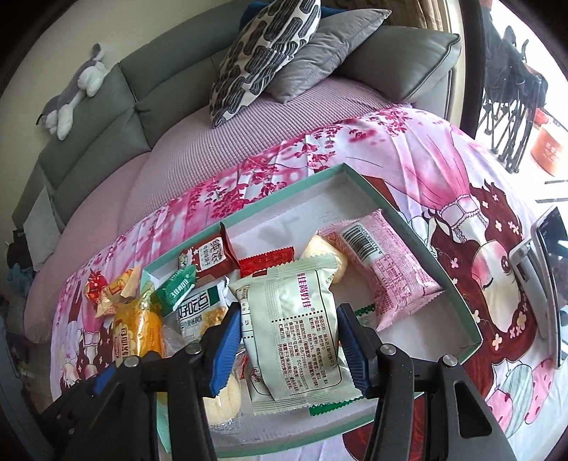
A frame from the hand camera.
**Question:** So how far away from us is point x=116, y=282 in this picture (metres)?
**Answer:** ~0.244 metres

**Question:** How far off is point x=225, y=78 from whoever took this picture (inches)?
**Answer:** ~15.0 inches

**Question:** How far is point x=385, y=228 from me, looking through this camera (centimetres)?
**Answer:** ~16.8 centimetres

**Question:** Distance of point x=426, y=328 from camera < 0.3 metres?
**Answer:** yes

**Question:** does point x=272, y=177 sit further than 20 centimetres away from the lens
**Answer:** yes

